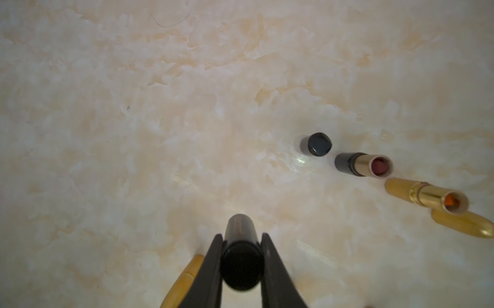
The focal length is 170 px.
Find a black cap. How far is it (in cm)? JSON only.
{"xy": [319, 144], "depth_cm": 15.6}
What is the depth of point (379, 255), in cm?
17.9
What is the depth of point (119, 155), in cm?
23.5
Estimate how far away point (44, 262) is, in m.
0.248
